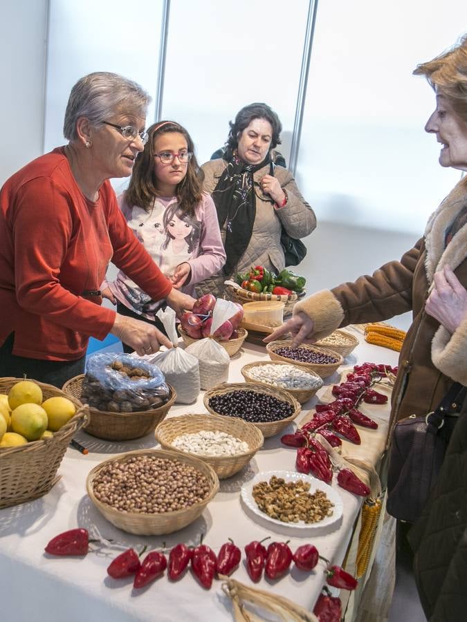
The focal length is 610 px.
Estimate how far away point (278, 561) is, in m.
1.166
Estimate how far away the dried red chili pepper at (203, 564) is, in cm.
112.8
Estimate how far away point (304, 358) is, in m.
2.219
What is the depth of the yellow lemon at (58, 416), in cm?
128.1
